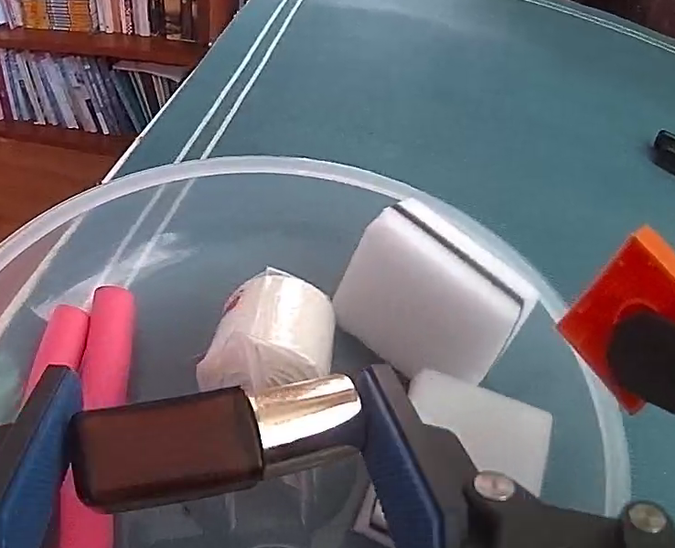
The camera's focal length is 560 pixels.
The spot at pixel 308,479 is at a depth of 0.169 m.
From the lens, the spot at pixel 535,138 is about 0.327 m away.
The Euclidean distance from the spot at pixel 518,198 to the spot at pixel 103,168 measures 1.280 m.
